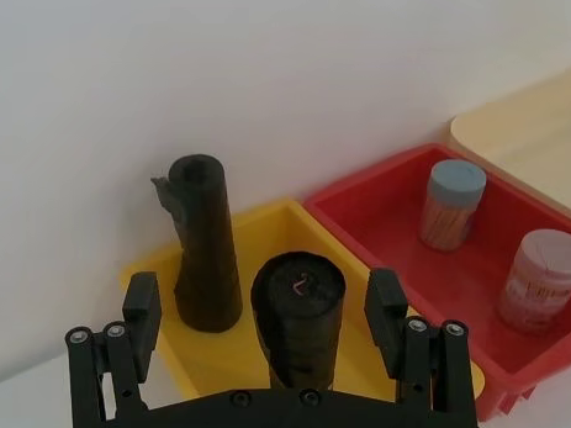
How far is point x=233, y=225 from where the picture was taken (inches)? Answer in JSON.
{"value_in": 17.5}
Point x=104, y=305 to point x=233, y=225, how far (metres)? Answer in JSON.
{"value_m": 0.139}
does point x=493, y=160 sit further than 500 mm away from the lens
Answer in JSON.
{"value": true}
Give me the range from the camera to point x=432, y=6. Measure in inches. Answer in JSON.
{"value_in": 18.3}
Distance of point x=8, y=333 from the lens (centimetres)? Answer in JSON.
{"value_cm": 38.0}
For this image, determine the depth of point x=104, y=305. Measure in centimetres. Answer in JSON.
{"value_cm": 42.5}
